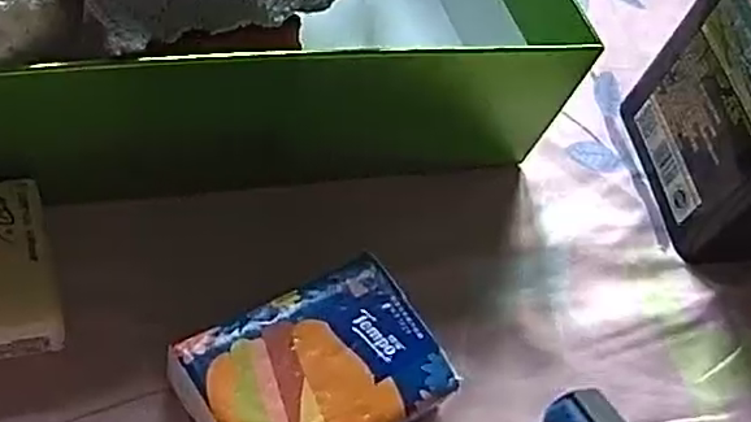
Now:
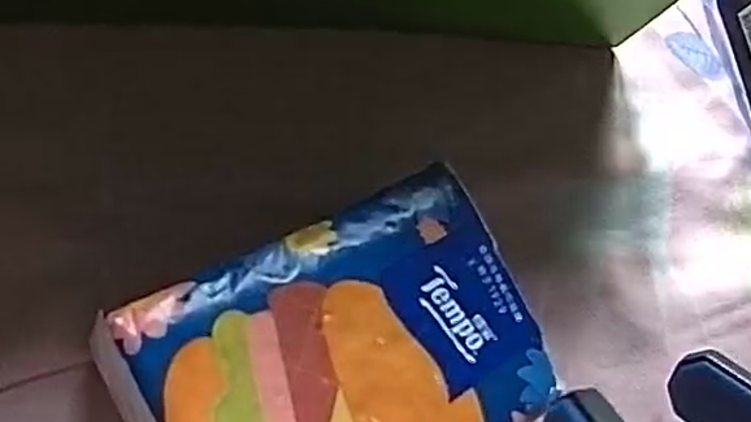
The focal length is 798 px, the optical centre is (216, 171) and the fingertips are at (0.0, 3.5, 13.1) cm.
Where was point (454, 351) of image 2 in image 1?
[376, 355]
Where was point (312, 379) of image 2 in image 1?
[289, 373]
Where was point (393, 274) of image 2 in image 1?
[334, 315]
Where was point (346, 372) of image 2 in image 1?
[309, 369]
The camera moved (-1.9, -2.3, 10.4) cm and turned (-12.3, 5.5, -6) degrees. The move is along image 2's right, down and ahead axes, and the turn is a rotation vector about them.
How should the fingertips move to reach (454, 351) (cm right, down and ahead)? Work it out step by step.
Match in image 1: (376, 355)
Lens distortion: small
Without the rotation = (376, 355) rotated by (12.3, -5.5, 6) degrees = (284, 190)
Shift in x = 284 - 454 = -170 px
Pixels from centre = 284 - 216 = 68 px
Depth = (focal length · move right - pixels from centre · move ahead) / shift = (798 · (-1.9) - 68 · 10.4) / (-170) = (-1516.2 - 707.2) / (-170) = -2223.4 / (-170) = 13.1 cm
Right of the camera ≈ 4.1 cm
Down from the camera ≈ 3.1 cm
Offset = (right, down, depth) - fingertips = (4.1, 3.1, 13.1) - (0.0, 3.5, 13.1) = (4.1, -0.4, 0.0) cm
If I closed now, would that point be between the fingertips? maybe
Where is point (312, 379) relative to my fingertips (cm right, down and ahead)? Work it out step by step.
Match in image 1: (289, 373)
Lens distortion: small
Without the rotation = (289, 373) rotated by (12.3, -5.5, 6) degrees = (199, 200)
Shift in y = 200 - 379 = -179 px
Pixels from centre = 200 - 171 = 29 px
Depth = (focal length · move down - pixels from centre · move ahead) / shift = (798 · (-2.3) - 29 · 10.4) / (-179) = (-1835.4 - 301.6) / (-179) = -2137 / (-179) = 11.9 cm
Right of the camera = (x - centre x) · depth / focal length = (312 - 216) · 11.9 / 798 = 1.4 cm
Down from the camera = (y - centre y) · depth / focal length = (379 - 171) · 11.9 / 798 = 3.1 cm
Offset = (right, down, depth) - fingertips = (1.4, 3.1, 11.9) - (0.0, 3.5, 13.1) = (1.4, -0.4, -1.2) cm
If I closed now, would that point be between the fingertips? yes
